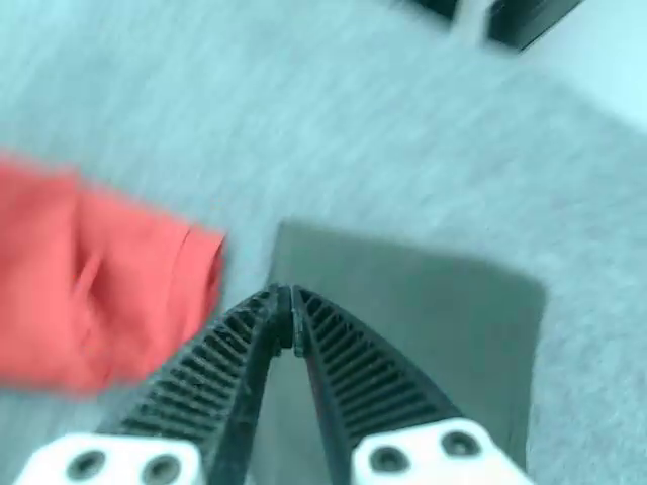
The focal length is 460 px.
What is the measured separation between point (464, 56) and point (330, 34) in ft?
0.369

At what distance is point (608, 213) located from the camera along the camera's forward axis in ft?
1.216

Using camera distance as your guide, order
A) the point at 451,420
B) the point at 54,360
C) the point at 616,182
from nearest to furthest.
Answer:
the point at 451,420, the point at 54,360, the point at 616,182

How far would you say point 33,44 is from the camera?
28.6 centimetres

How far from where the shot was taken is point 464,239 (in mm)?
332

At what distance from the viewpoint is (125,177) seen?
0.925 feet

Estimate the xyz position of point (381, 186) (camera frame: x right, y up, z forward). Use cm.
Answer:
(4.5, 3.6, 32.5)

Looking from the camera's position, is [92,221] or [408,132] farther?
[408,132]

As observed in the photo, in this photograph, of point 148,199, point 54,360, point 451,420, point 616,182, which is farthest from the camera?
point 616,182

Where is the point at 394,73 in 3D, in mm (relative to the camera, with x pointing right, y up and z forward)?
(58, 124, 350)

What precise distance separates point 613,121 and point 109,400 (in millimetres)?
437

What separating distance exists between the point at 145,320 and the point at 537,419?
0.264 m

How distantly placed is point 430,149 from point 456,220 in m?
0.057

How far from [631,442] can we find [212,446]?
1.199 ft

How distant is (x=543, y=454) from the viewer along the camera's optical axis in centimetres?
30.9

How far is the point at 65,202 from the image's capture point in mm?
269

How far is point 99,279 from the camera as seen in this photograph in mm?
265

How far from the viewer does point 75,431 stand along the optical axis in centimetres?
24.5

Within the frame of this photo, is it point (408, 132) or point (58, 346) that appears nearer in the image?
point (58, 346)

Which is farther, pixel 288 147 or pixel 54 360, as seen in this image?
pixel 288 147

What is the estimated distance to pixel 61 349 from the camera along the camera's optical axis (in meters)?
0.252

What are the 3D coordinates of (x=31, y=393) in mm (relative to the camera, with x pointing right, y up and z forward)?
(-152, -83, 244)

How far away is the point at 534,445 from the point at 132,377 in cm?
26.1
